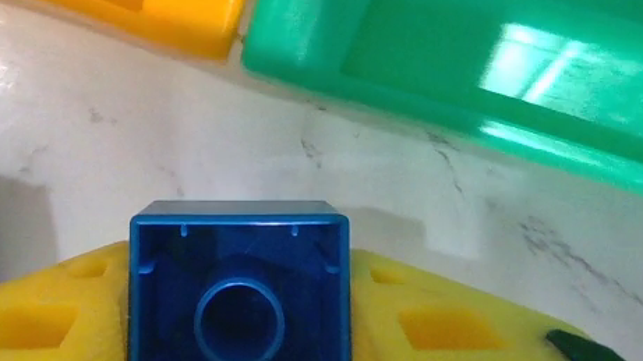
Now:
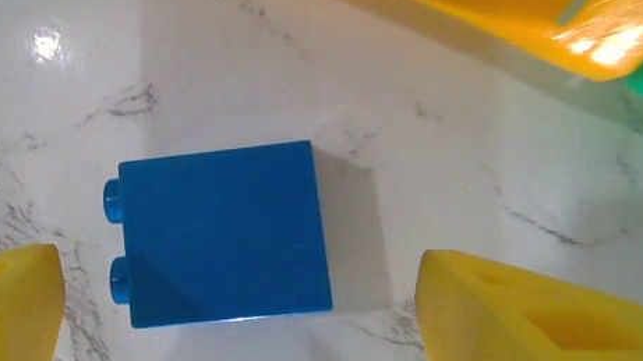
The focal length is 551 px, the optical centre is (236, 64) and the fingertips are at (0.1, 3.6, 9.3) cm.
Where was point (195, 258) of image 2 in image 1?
out of view
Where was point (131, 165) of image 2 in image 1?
out of view
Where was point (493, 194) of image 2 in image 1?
[174, 196]
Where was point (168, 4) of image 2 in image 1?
out of view
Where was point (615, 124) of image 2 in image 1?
[299, 105]
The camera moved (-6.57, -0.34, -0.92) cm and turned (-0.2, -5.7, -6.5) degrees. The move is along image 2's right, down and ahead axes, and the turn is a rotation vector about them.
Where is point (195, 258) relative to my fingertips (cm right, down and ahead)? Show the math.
Same point in image 1: out of view, so can't triangulate
Estimated depth ≈ 10.4 cm
Right of the camera = (x - centre x) · depth / focal length = (195 - 236) · 10.4 / 551 = -0.8 cm
Down from the camera = (y - centre y) · depth / focal length = (258 - 64) · 10.4 / 551 = 3.7 cm
Offset = (right, down, depth) - fingertips = (-0.8, 3.7, 10.4) - (0.1, 3.6, 9.3) = (-0.9, 0.1, 1.1) cm
If I closed now, would that point be between the fingertips? maybe
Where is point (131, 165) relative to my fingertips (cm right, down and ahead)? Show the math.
Same point in image 1: out of view, so can't triangulate
Estimated depth ≈ 10.9 cm
Right of the camera = (x - centre x) · depth / focal length = (131 - 236) · 10.9 / 551 = -2.1 cm
Down from the camera = (y - centre y) · depth / focal length = (165 - 64) · 10.9 / 551 = 2.0 cm
Offset = (right, down, depth) - fingertips = (-2.1, 2.0, 10.9) - (0.1, 3.6, 9.3) = (-2.2, -1.6, 1.6) cm
If I closed now, would that point be between the fingertips? no
